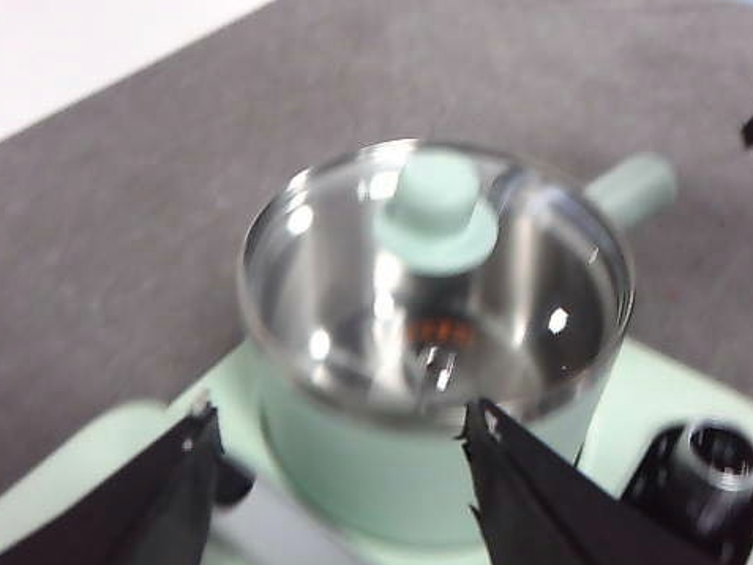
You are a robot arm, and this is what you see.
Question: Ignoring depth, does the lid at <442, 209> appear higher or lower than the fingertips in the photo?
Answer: Higher

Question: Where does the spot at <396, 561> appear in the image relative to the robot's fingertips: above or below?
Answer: Below

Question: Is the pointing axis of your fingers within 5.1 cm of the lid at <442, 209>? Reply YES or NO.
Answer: YES

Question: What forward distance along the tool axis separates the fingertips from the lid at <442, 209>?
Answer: Roughly 13.6 cm

